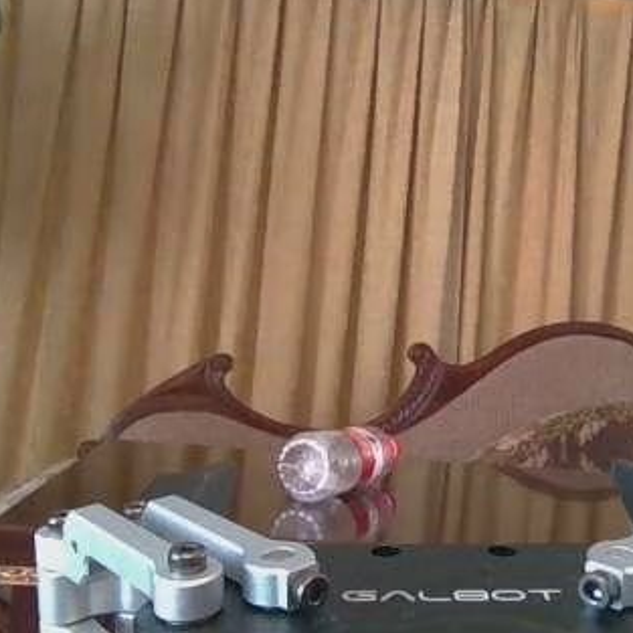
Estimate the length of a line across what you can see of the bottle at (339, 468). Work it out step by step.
True size ≈ 5.6 cm
Edges: (331, 432), (345, 491)
Apparent size = √((345 − 331)² + (491 − 432)²) = 61 px
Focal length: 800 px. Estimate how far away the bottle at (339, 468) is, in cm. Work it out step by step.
Depth = focal length × true size ÷ apparent size = 800 × 5.6 ÷ 61 = 73.4 cm
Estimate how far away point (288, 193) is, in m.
2.753
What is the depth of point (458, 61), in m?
2.858
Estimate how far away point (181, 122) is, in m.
2.707
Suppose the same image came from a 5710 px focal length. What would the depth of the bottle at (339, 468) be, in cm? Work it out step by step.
Depth = focal length × true size ÷ apparent size = 5710 × 5.6 ÷ 61 = 524.2 cm
